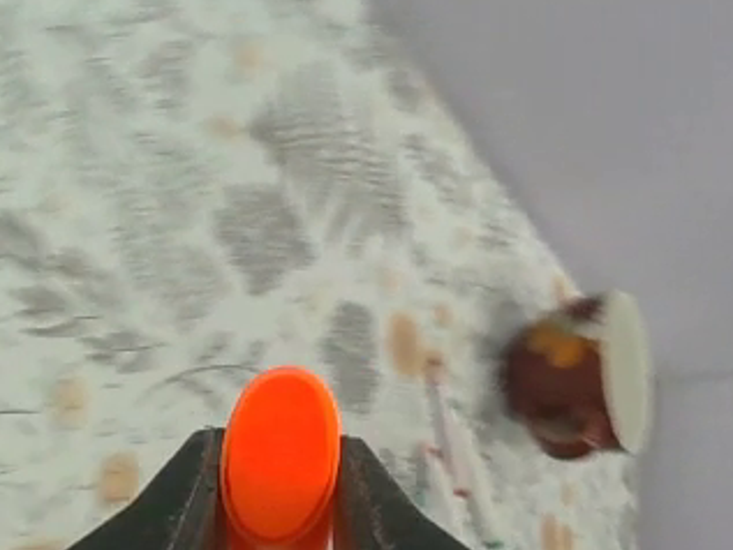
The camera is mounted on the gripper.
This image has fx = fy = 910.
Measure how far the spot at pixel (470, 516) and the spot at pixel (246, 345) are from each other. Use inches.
approx. 9.7 in
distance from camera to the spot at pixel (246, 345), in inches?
approx. 15.7 in
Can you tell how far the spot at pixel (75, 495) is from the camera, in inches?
approx. 11.9 in
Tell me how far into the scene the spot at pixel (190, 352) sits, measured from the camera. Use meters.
approx. 0.364 m
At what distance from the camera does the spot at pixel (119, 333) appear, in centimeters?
approx. 33.1 cm
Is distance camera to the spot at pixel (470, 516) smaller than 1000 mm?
yes
